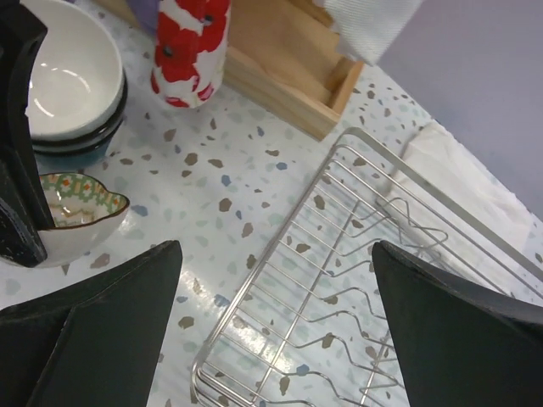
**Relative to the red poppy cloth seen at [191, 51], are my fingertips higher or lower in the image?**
The fingertips are lower in the image.

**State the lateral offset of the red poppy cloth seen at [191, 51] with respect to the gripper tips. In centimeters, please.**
Around 7.1 centimeters left.

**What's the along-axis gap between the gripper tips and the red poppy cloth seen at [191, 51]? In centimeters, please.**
Close to 19.6 centimeters.

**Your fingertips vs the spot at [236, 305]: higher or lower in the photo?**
The fingertips are higher in the photo.

